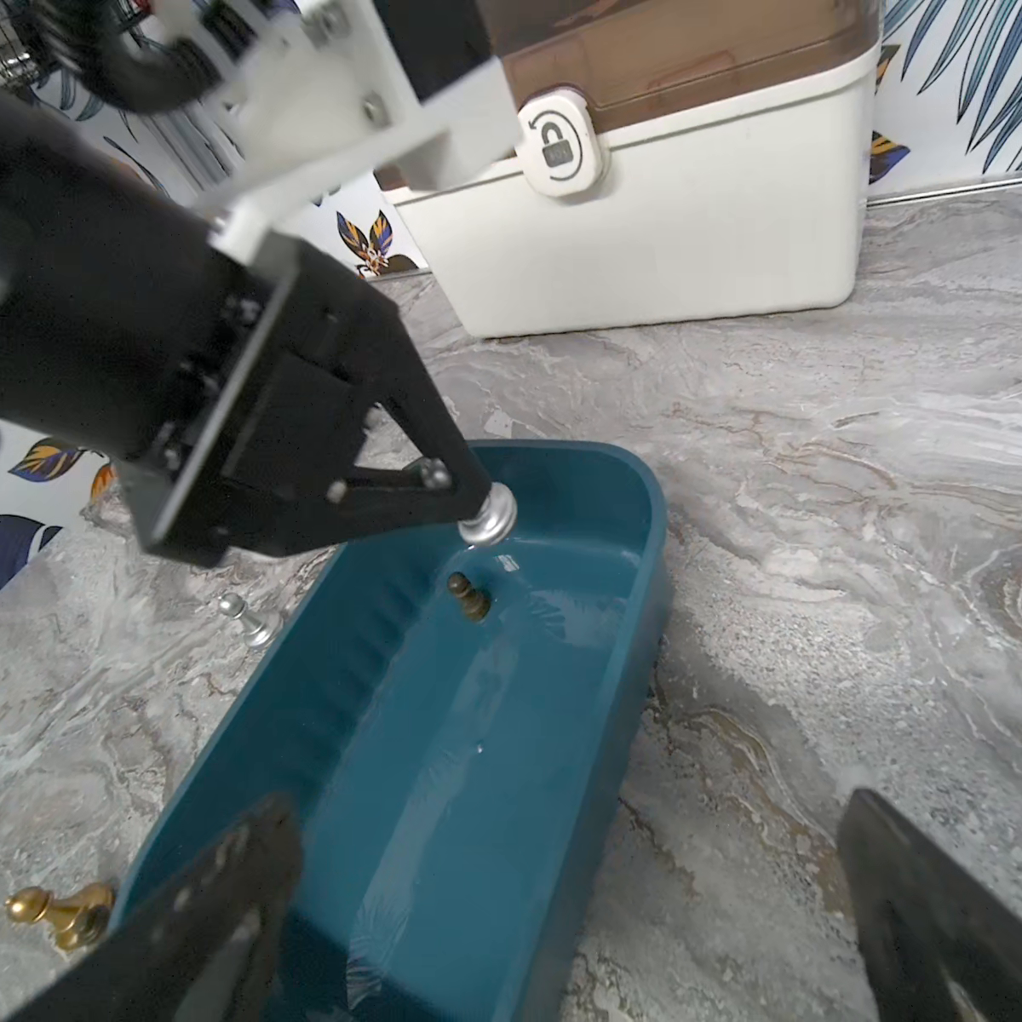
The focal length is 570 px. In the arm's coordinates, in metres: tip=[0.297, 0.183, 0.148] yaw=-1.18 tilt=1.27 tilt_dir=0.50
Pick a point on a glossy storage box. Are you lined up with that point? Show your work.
Glossy storage box: pixel (443, 736)
Going straight down, the gripper lands at: (713, 970)
Error right in the image ≈ -0.114 m
Error up in the image ≈ 0.086 m
Image right, in the arm's axes = (cos(yaw), sin(yaw)) = (cos(-1.18), sin(-1.18)) = (0.381, -0.925)
Image up, in the arm's axes = (-sin(yaw), cos(yaw)) = (0.925, 0.381)
Move = error right × image right + error up × image up = -0.114 × (0.381, -0.925) + 0.086 × (0.925, 0.381) = (0.036, 0.138) m
New position = tip + move = (0.297, 0.183) + (0.036, 0.138) = (0.333, 0.321) m
Distance to move = √(0.036² + 0.138²) = 0.143 m
Lined up (within 0.02 m)? 0.143 ≥ 0.02, so no
